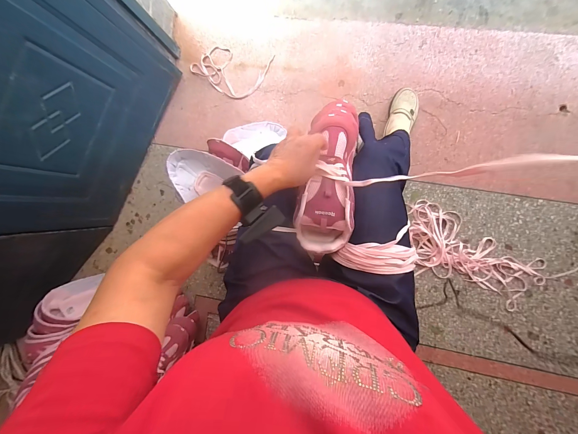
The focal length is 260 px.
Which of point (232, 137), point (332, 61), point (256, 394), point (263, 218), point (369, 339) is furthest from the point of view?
point (332, 61)

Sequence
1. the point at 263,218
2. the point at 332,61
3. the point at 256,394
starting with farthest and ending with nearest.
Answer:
the point at 332,61 → the point at 263,218 → the point at 256,394

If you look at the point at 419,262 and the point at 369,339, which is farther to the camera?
the point at 419,262

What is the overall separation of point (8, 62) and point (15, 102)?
0.08m

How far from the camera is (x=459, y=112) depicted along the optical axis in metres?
0.89

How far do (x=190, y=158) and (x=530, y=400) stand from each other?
1.32 m

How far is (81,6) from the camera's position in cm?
64.2

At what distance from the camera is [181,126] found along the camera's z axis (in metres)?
1.02

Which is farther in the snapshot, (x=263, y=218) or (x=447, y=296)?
(x=447, y=296)

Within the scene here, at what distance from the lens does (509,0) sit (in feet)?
3.09

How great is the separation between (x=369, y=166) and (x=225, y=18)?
945 mm

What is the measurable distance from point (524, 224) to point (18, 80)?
1.44m

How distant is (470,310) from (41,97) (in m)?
1.38

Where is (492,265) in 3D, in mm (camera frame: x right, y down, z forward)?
(668, 159, 869)

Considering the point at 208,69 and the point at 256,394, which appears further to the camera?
the point at 208,69

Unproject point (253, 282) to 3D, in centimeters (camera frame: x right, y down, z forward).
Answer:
(-6.8, 12.3, 50.3)

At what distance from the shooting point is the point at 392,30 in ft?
3.04

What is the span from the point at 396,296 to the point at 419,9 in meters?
1.05

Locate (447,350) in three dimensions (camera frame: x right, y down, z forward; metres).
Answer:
(0.545, 0.457, 0.911)

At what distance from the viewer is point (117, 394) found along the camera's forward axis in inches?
7.23

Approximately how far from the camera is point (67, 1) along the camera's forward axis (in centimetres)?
60.9

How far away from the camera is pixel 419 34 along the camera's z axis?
3.023 ft

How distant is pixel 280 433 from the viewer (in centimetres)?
17.2
